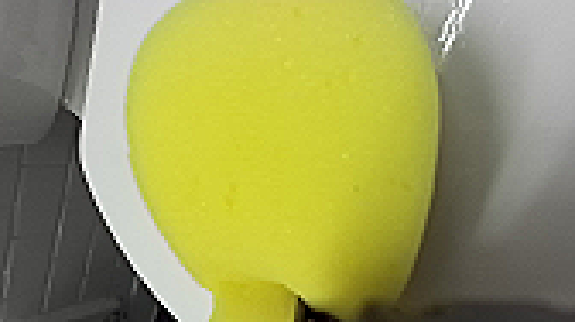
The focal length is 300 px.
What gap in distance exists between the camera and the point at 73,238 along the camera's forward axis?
701 mm

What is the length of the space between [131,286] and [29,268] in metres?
0.296

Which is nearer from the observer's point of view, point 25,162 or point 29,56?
point 29,56

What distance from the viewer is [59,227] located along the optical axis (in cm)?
66.8

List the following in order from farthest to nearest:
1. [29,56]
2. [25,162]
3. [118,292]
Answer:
[118,292] → [25,162] → [29,56]

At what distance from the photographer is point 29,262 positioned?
0.648 meters

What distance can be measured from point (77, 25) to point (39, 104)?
113 millimetres

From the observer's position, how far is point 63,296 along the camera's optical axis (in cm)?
74.2

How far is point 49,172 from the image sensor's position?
23.99 inches

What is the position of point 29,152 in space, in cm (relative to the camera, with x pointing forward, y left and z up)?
(57.0, 48.1, 2.2)

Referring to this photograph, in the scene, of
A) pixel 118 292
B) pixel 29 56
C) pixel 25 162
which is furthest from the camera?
pixel 118 292

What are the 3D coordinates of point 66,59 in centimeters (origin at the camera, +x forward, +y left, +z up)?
(38.5, 27.5, 13.4)

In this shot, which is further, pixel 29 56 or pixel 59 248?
pixel 59 248

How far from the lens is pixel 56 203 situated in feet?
2.112

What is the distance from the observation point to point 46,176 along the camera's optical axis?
0.608 meters

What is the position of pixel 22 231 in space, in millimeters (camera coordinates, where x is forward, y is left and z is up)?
(614, 533, -140)

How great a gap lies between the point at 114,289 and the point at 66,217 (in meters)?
0.299

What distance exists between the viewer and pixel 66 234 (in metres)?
0.687

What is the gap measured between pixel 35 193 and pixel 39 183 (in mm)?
23

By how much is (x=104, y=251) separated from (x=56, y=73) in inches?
21.82

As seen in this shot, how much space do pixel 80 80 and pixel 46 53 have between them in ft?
0.148

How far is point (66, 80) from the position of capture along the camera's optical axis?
0.395m
